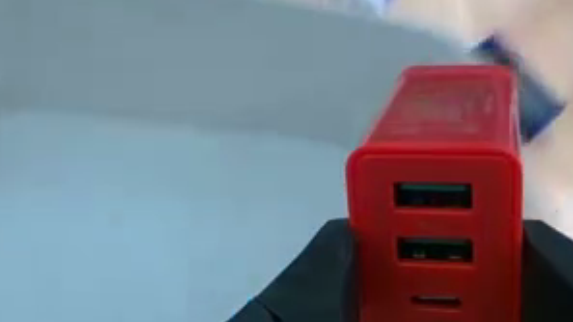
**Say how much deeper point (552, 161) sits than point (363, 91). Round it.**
3 in more distance.

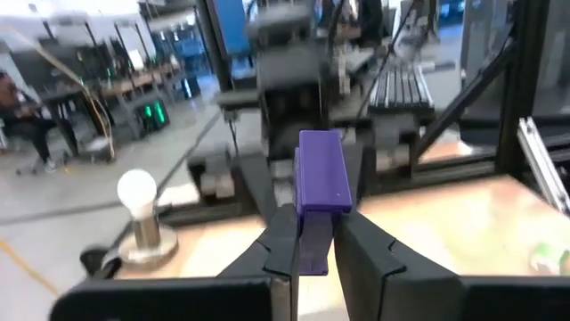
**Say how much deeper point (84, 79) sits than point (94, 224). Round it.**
50 in more distance.

